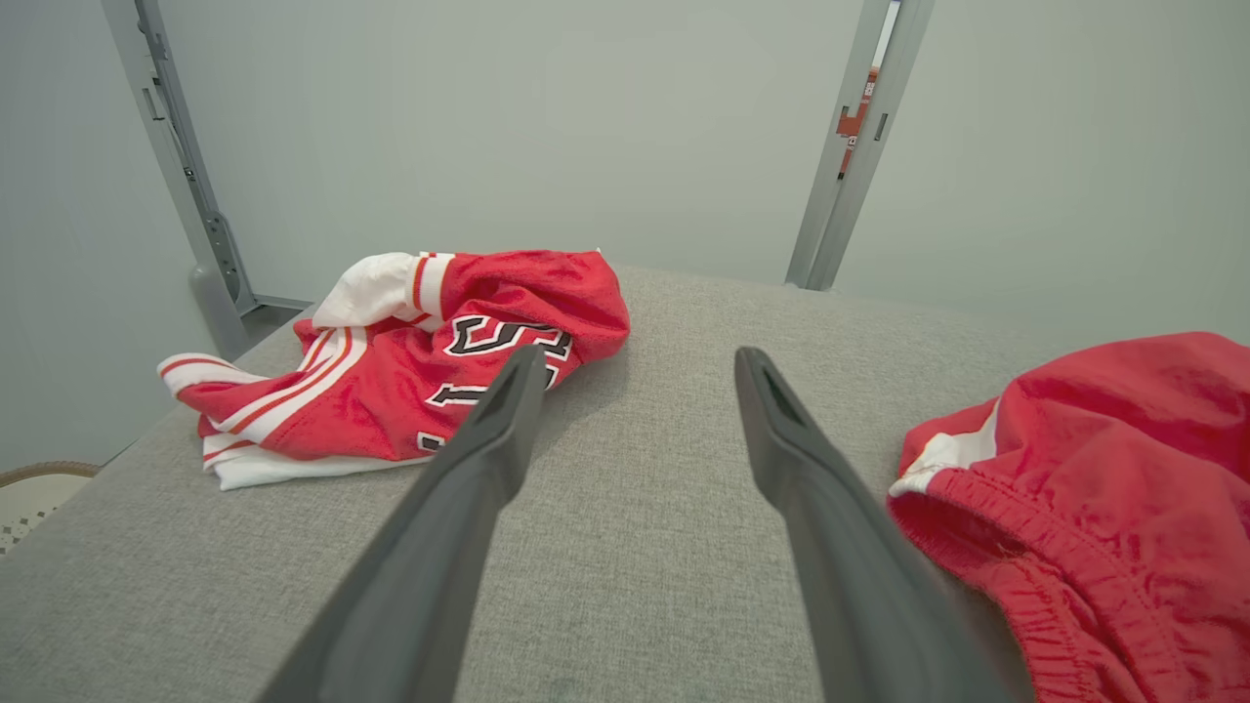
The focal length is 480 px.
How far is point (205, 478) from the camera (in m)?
0.218
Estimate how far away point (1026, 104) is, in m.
0.591
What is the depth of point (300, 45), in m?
0.647
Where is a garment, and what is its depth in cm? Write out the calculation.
Pixel: (418, 323)
Endpoints: (204, 456), (599, 255)
Size in the image = √((599 − 204)² + (456 − 255)²) = 443 px
Real size ≈ 21.6 cm
Distance = focal length × real size ÷ size in the image = 480 × 21.6 ÷ 443 = 23.4 cm
